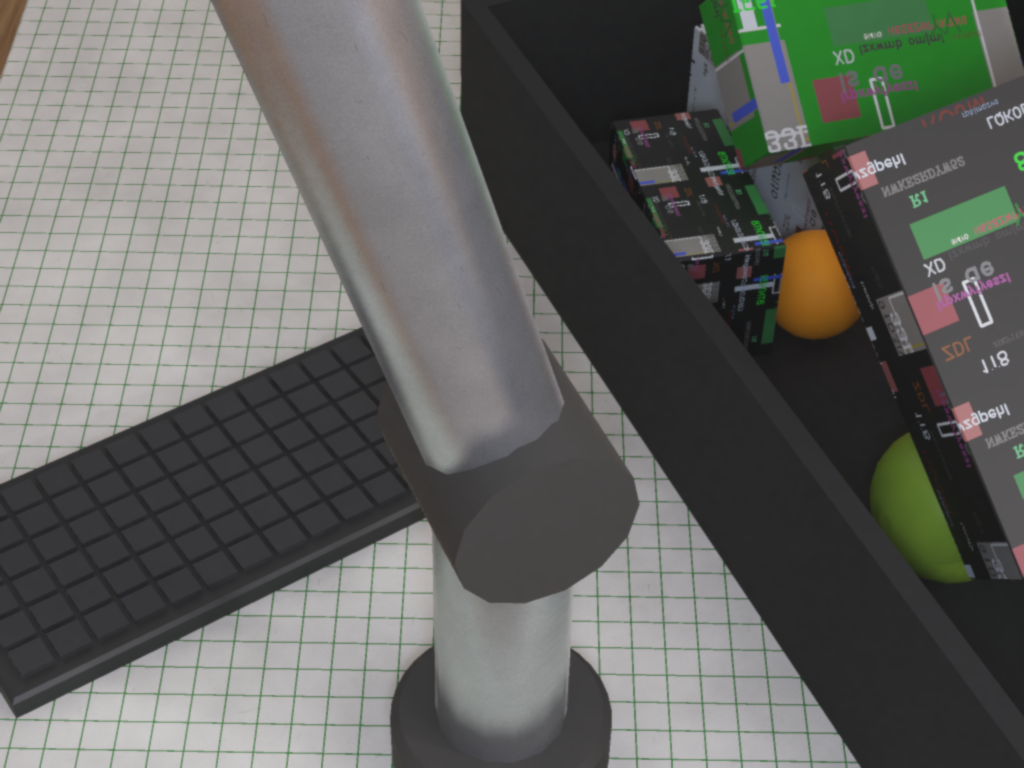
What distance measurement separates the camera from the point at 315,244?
3.686 feet

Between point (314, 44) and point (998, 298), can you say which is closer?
point (314, 44)

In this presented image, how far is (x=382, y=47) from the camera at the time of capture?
21.68 inches

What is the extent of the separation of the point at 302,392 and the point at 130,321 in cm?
12.7

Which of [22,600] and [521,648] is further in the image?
[22,600]

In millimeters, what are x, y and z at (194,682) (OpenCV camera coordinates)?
(-147, 139, 896)

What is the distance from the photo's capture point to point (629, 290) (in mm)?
972

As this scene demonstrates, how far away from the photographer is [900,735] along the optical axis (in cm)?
82.0

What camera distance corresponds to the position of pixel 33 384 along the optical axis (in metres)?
1.037

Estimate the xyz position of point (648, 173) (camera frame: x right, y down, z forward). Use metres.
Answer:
(0.074, -0.114, 1.045)

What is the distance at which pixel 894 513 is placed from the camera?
90.8 cm

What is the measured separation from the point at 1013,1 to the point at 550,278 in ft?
1.324

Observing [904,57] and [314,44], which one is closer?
[314,44]

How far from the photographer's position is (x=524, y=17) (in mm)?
1105

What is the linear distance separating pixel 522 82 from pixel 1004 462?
1.151ft

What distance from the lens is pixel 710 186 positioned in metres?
1.038

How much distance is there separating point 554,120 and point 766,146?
0.112 m
